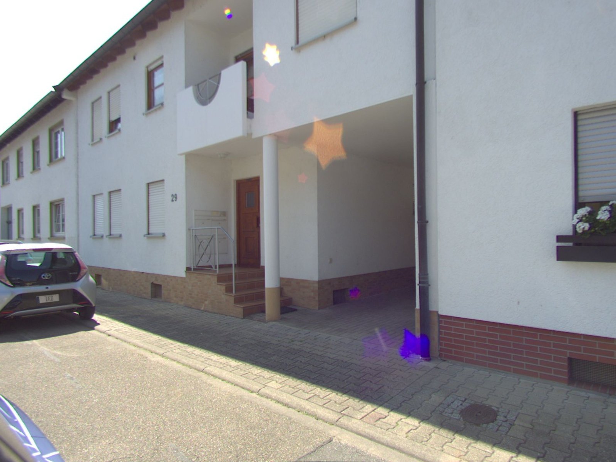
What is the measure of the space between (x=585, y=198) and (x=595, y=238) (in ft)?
1.46

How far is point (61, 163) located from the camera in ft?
46.9

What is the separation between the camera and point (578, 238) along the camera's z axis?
338cm

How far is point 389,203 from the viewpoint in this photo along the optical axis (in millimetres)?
9204

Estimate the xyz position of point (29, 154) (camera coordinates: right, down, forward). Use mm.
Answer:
(-12195, -3266, 17426)

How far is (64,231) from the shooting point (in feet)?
46.9

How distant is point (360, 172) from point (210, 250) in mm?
3567

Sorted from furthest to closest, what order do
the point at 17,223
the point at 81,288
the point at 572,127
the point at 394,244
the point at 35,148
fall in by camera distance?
the point at 17,223, the point at 35,148, the point at 394,244, the point at 81,288, the point at 572,127

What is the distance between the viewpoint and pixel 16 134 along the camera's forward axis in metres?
17.6

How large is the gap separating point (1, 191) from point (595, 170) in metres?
26.7

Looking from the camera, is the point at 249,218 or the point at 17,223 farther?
the point at 17,223

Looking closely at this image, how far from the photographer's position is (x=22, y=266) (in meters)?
6.79

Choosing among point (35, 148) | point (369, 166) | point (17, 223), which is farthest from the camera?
point (17, 223)

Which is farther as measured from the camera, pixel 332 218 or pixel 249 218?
pixel 249 218

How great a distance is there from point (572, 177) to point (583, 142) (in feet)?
1.14

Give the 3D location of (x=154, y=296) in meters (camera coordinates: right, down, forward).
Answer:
(-3.74, 1.55, 9.57)

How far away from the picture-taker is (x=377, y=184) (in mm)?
8861

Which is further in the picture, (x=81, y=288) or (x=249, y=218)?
(x=249, y=218)

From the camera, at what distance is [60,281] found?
6.98 m

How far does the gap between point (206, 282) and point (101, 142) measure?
266 inches

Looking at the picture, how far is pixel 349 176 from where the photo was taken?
8.09 m

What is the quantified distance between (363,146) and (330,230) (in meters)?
1.74

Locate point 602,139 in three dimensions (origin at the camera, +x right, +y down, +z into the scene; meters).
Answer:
(2.69, -0.81, 3.39)
